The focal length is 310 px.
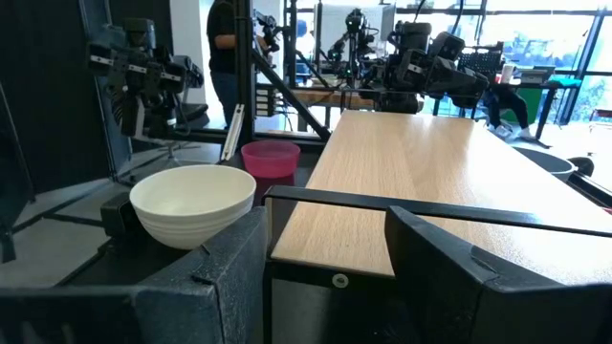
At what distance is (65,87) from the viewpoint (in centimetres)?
207.2

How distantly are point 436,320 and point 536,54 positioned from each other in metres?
5.445

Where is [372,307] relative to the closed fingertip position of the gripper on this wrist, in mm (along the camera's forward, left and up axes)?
(28, -19, -40)

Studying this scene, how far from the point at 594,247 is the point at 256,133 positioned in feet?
2.789

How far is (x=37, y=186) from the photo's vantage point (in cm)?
210.7

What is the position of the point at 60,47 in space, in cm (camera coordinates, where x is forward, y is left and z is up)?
(200.8, 157.7, 81.4)

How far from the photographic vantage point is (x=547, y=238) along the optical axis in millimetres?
167

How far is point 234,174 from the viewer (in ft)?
1.533

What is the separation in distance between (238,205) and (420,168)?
21.9 centimetres

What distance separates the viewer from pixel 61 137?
2127mm

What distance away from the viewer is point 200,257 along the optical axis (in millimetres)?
70

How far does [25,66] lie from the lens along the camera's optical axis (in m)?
1.918

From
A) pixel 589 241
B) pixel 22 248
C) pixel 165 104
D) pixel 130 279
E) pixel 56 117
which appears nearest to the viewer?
pixel 589 241

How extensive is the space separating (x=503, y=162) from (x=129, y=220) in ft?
1.480

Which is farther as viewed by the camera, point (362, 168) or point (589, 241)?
point (362, 168)

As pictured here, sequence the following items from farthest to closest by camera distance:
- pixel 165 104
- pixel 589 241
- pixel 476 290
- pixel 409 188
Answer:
pixel 165 104
pixel 409 188
pixel 589 241
pixel 476 290

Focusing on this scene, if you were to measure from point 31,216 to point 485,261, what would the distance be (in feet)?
8.273

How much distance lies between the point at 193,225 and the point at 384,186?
0.226m

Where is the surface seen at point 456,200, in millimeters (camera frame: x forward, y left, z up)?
(220, -107, -19)

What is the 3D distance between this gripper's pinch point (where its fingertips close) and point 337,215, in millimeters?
75

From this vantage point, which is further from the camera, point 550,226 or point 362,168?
point 362,168

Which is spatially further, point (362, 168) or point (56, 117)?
point (56, 117)

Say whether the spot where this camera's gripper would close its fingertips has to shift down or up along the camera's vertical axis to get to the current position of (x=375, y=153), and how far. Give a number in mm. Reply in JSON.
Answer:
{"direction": "up", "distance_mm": 38}

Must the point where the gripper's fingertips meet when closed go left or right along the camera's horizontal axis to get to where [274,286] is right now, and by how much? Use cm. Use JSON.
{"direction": "left", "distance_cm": 2.4}

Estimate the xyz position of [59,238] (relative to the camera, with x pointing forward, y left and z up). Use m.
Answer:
(1.711, 1.349, -0.360)

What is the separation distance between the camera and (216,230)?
374 millimetres

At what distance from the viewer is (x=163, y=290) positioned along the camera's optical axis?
0.040 metres
